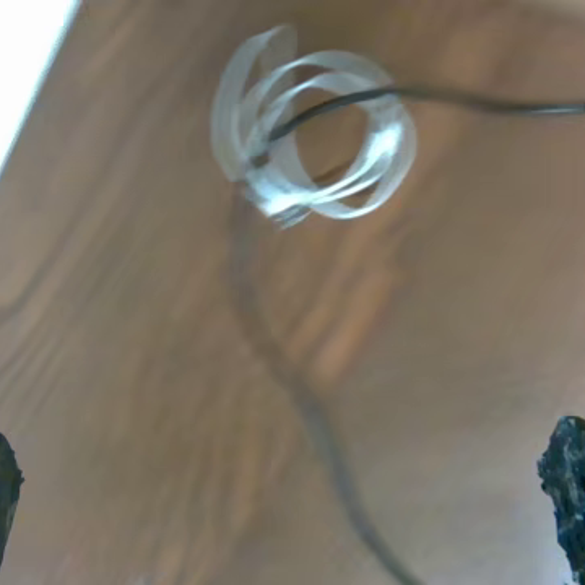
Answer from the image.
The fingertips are 25.0cm off the tabletop.
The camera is 33.9cm above the tabletop.
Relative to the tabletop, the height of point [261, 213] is 0.0cm.
